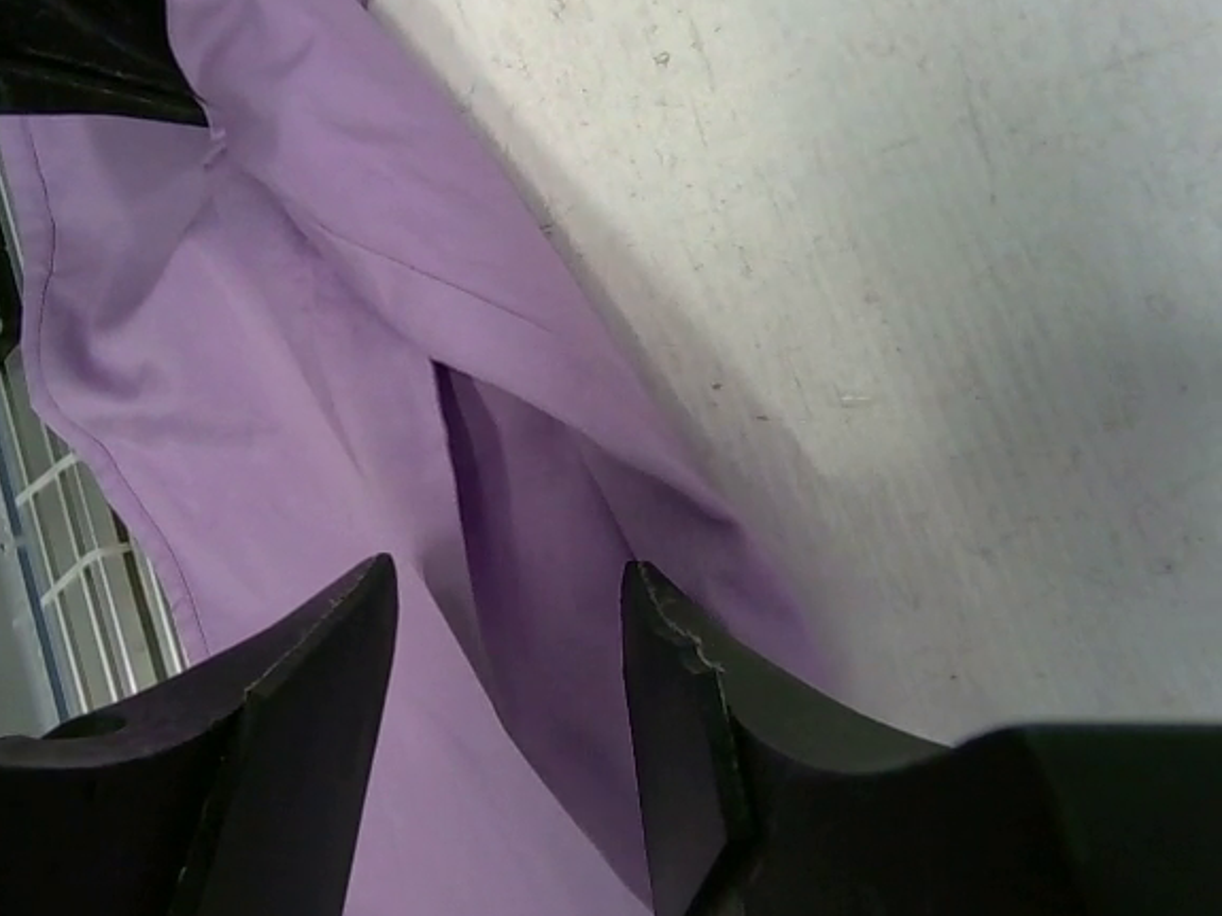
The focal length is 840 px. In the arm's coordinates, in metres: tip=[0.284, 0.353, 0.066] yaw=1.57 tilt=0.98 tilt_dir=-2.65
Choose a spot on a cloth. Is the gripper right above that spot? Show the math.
Cloth: at (313, 347)
Where the gripper would land: (620, 555)
Error right in the image ≈ -0.092 m
Error up in the image ≈ 0.049 m
Image right, in the arm's axes = (cos(yaw), sin(yaw)) = (cos(1.57), sin(1.57)) = (0.001, 1.000)
Image up, in the arm's axes = (-sin(yaw), cos(yaw)) = (-1.000, 0.001)
Move = error right × image right + error up × image up = -0.092 × (0.001, 1.000) + 0.049 × (-1.000, 0.001) = (-0.049, -0.092) m
Goal = tip + move = (0.284, 0.353) + (-0.049, -0.092) = (0.235, 0.261) m
Length of the move = √((-0.049)² + (-0.092)²) = 0.104 m
Lined up (within 0.02 m)? 0.104 ≥ 0.02, so no
